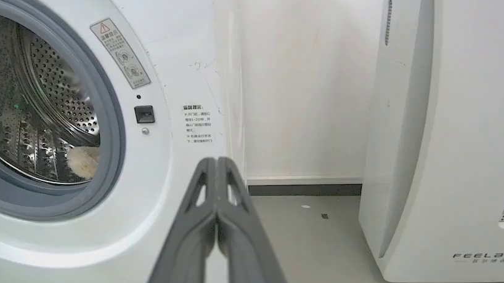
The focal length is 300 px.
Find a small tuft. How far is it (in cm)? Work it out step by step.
Location: (84, 160)
Opposite edges: (83, 146), (83, 178)
Span in pixels = 178 - 146 = 32 px
True span ~ 6.0 cm
Distance = focal length * true span / span in pixels = 300 * 6.0 / 32 = 56.2 cm
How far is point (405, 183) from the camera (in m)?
0.570
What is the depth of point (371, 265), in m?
0.716
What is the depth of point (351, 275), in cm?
69.7
